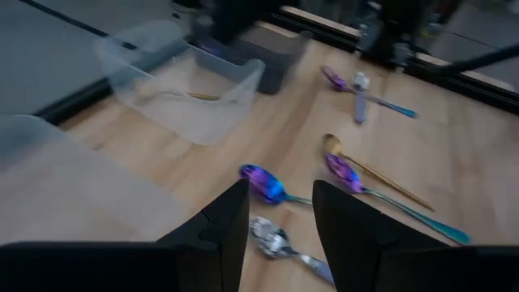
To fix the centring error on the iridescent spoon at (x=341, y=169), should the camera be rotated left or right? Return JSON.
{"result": "right"}
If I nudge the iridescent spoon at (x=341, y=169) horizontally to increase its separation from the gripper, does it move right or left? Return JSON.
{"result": "right"}
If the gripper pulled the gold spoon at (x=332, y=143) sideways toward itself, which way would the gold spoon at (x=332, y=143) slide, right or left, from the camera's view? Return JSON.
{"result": "left"}
